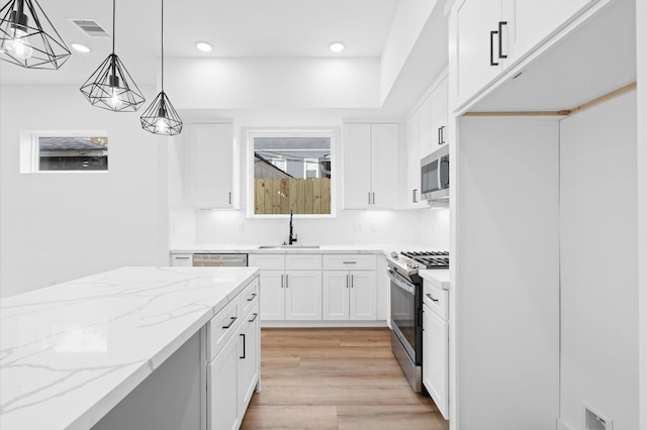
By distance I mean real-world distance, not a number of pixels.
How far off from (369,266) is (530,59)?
281 cm

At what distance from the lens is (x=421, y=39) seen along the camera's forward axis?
2193 mm

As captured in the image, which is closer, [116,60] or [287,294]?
[116,60]

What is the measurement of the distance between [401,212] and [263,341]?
2.29 m

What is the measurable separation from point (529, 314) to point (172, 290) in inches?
73.7

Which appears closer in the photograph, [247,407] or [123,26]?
[247,407]

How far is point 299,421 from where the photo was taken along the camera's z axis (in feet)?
6.76

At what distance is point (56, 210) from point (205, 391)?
401 centimetres

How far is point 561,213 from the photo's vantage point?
5.82ft

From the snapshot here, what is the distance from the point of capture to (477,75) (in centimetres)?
156

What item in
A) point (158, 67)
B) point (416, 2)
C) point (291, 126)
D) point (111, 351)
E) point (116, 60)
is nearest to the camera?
point (111, 351)

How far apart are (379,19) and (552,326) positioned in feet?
8.58

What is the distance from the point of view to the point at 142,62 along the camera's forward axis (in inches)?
141

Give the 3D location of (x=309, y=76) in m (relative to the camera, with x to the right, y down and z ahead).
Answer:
(-0.14, -1.47, 3.53)

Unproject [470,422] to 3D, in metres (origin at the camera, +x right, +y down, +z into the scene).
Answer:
(0.79, 1.12, 1.79)

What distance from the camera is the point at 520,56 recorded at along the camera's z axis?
122 centimetres

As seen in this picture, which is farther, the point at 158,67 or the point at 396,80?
the point at 158,67

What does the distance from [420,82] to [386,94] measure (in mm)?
378

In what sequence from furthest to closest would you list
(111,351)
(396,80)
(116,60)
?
(396,80), (116,60), (111,351)

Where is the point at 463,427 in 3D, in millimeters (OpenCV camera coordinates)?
(752, 1144, 1795)

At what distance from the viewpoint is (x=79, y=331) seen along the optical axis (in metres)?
1.08

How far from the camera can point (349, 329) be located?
3.74m

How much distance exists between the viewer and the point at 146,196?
13.5ft
